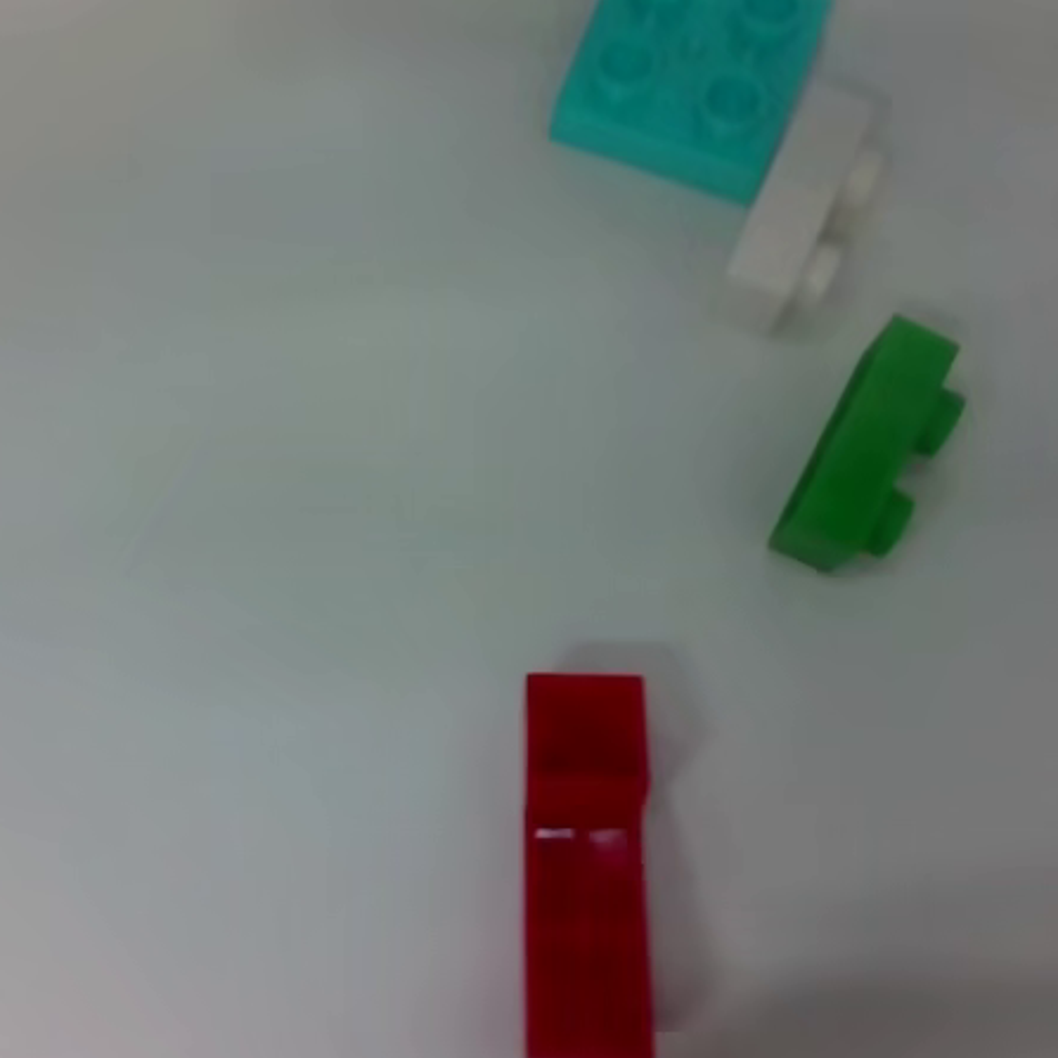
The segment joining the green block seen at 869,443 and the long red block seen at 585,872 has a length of 6.7 cm.
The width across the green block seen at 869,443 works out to 1.2 cm.
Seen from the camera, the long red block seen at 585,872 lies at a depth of 18.2 cm.
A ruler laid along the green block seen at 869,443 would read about 3.4 cm.
